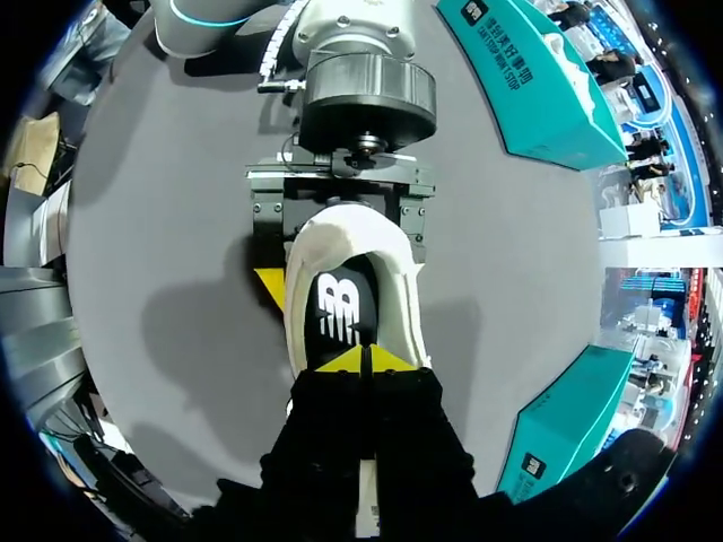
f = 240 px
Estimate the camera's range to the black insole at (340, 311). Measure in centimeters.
Approximately 17 centimeters.

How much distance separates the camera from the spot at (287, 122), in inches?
Approximately 8 inches.

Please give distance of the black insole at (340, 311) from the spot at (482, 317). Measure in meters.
Approximately 0.18 meters.

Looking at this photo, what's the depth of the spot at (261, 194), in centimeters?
Approximately 14 centimeters.

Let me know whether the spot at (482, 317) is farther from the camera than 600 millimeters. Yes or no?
No.

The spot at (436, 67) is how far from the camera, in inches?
Approximately 10 inches.

